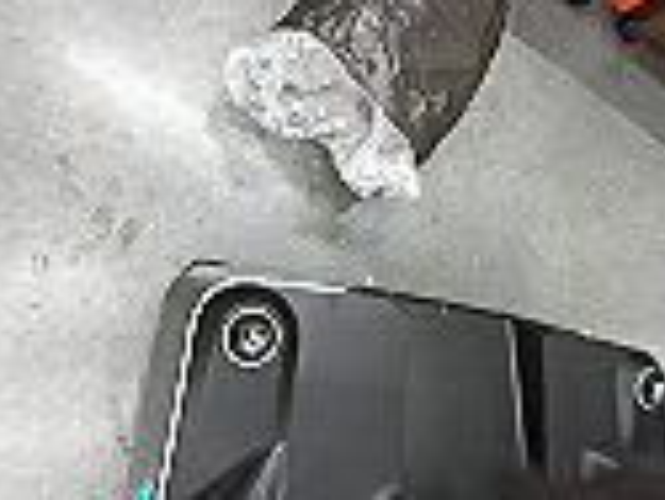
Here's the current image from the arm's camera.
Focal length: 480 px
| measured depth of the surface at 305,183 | 80 cm |
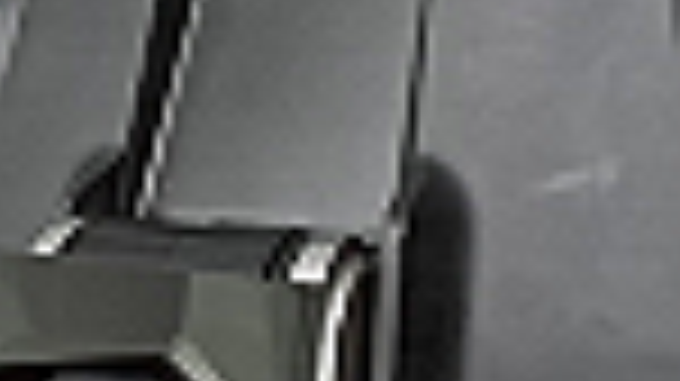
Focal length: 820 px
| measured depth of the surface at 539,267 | 42 cm |
